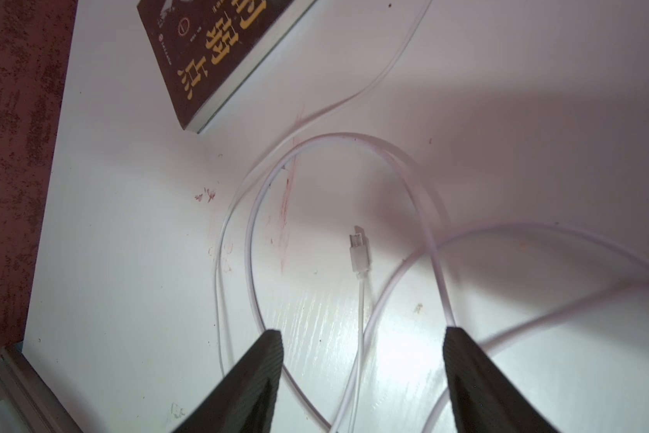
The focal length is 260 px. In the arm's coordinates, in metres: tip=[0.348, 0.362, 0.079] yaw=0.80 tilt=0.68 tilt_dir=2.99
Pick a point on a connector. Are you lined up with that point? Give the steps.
Connector: at (360, 255)
Where the gripper would land if it went straight down: (407, 297)
Error right in the picture ≈ -0.030 m
Error up in the picture ≈ 0.021 m
Picture right, in the arm's axes = (cos(yaw), sin(yaw)) = (cos(0.80), sin(0.80)) = (0.697, 0.717)
Picture up, in the arm's axes = (-sin(yaw), cos(yaw)) = (-0.717, 0.697)
Move = error right × picture right + error up × picture up = -0.030 × (0.697, 0.717) + 0.021 × (-0.717, 0.697) = (-0.036, -0.007) m
Goal = tip + move = (0.348, 0.362) + (-0.036, -0.007) = (0.312, 0.355) m
Length of the move = √((-0.036)² + (-0.007)²) = 0.037 m
Lined up (within 0.02 m)? 0.037 ≥ 0.02, so no
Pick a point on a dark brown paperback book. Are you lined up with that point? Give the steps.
Dark brown paperback book: at (218, 14)
Where the gripper would land if it went straight down: (407, 297)
Error right in the picture ≈ -0.151 m
Error up in the picture ≈ 0.196 m
Picture right, in the arm's axes = (cos(yaw), sin(yaw)) = (cos(0.80), sin(0.80)) = (0.697, 0.717)
Picture up, in the arm's axes = (-sin(yaw), cos(yaw)) = (-0.717, 0.697)
Move = error right × picture right + error up × picture up = -0.151 × (0.697, 0.717) + 0.196 × (-0.717, 0.697) = (-0.246, 0.028) m
Goal = tip + move = (0.348, 0.362) + (-0.246, 0.028) = (0.102, 0.390) m
Length of the move = √((-0.246)² + 0.028²) = 0.248 m
Lined up (within 0.02 m)? 0.248 ≥ 0.02, so no
